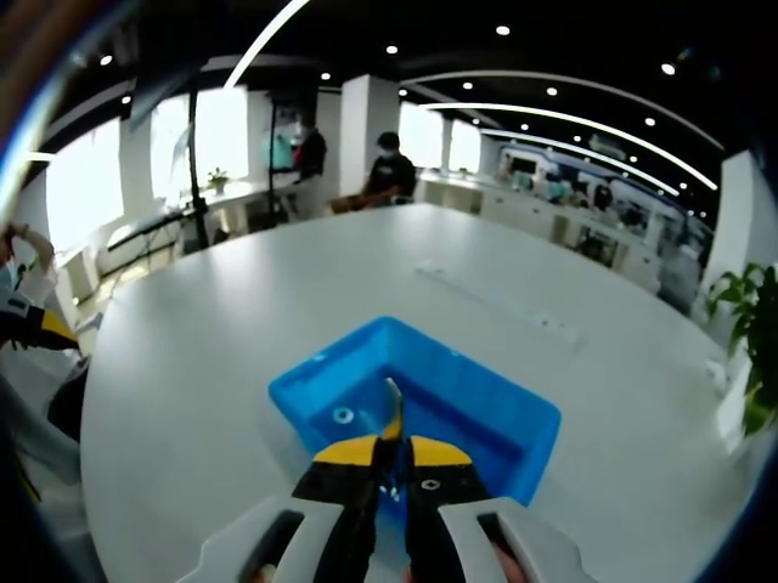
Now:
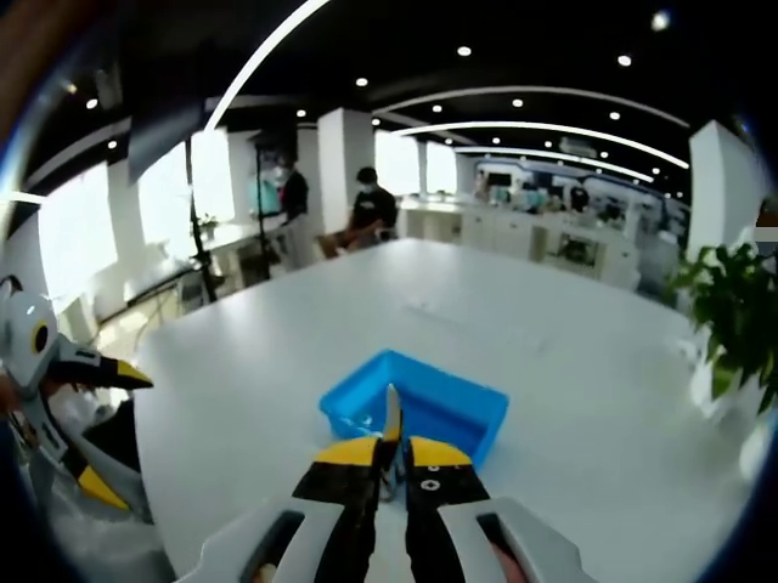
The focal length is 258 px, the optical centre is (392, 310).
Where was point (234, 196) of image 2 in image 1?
[248, 154]
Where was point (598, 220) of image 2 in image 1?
[620, 222]
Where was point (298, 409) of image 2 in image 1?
[259, 386]
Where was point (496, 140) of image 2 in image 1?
[525, 126]
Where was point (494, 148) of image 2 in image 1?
[521, 135]
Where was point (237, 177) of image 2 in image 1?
[254, 136]
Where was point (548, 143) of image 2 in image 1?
[578, 138]
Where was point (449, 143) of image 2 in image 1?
[476, 124]
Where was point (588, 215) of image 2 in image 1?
[610, 216]
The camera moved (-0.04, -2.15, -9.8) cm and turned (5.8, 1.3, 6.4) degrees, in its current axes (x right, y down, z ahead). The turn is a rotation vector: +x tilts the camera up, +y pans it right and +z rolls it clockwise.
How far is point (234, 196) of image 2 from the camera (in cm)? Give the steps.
Same point in image 1: (248, 154)
Lens distortion: too large to triangulate
Estimated depth ≈ 334.5 cm
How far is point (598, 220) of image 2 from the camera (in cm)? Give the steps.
Same point in image 1: (620, 222)
Lens distortion: too large to triangulate
Estimated depth ≈ 295.8 cm
